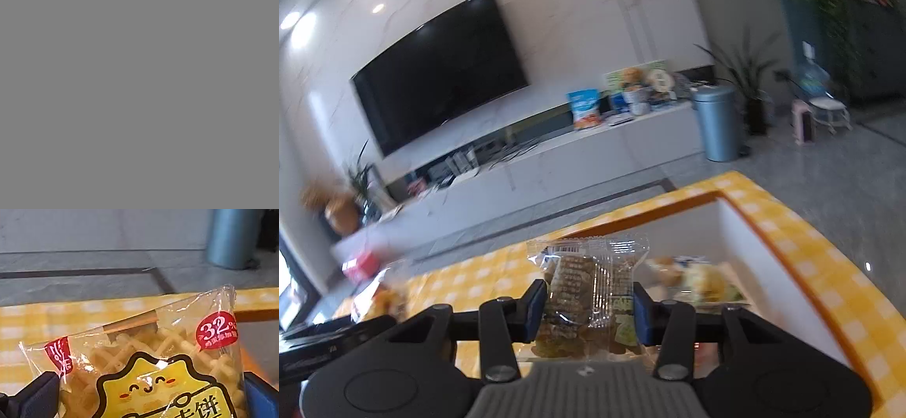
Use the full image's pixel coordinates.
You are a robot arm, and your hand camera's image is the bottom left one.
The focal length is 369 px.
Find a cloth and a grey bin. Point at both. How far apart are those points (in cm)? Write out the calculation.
Cloth: at (3, 313), depth ≈ 49.2 cm
Grey bin: at (233, 224), depth ≈ 162.1 cm
Difference in the image plane ≈ 67.0 cm
Depth difference = 162.1 - 49.2 = 112.9 cm
Distance = √(difference in the image plane² + depth difference²) = √(67.0² + 112.9²) = 131.3 cm
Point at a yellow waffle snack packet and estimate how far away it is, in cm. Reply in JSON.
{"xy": [160, 406], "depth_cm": 12.3}
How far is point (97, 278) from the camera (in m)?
1.471
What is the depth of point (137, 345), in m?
0.131
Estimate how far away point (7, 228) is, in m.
1.502
